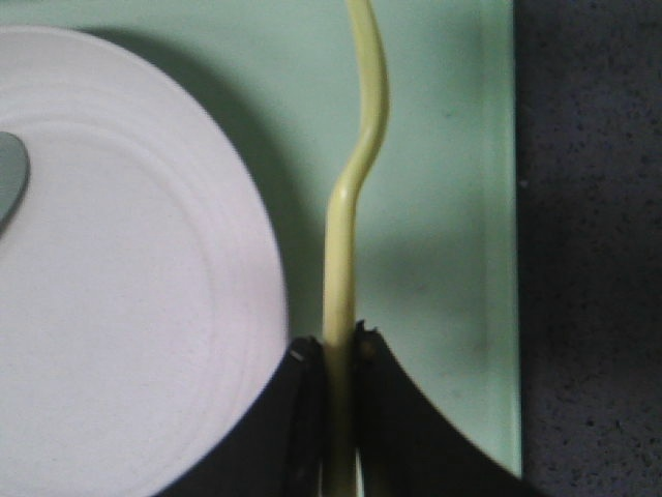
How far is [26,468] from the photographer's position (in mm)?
216

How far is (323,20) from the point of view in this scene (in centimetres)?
19.3

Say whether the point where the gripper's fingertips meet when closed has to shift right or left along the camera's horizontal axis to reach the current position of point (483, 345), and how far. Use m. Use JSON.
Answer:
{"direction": "right", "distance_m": 0.052}

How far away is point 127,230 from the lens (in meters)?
0.206

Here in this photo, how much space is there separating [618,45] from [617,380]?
0.115 m

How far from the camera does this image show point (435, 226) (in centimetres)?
18.5

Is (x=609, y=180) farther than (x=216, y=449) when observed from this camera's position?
Yes

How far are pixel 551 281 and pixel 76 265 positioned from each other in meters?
0.184

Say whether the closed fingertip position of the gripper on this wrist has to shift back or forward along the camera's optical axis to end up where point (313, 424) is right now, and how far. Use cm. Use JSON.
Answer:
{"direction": "back", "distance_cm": 2.9}

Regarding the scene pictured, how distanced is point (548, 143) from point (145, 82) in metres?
0.143

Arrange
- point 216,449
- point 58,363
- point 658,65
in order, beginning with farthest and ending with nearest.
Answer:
point 58,363 > point 658,65 > point 216,449

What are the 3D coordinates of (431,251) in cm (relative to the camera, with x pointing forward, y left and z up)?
(18.5, -3.8, -0.5)

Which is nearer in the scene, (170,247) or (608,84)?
(608,84)

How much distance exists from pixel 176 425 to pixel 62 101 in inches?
5.32

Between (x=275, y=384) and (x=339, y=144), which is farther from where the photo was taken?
(x=339, y=144)

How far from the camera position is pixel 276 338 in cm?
17.6

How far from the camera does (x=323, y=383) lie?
10.2 cm

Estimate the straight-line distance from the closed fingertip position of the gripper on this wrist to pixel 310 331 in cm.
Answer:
7.8

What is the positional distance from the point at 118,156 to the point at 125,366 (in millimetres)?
84

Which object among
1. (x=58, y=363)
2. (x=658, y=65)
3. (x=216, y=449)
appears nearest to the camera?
(x=216, y=449)

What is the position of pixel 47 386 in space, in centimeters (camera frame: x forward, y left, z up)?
(21.3, 11.6, -6.2)

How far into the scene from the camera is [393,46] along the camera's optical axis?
7.40 inches

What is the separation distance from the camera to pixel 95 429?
0.210m

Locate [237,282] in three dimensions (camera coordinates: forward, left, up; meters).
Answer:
(0.197, 0.035, -0.018)

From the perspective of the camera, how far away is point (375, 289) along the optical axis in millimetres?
189

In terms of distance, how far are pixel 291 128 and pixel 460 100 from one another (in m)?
0.063

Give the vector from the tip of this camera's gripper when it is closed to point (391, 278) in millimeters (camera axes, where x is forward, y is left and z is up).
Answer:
(71, -21, 17)
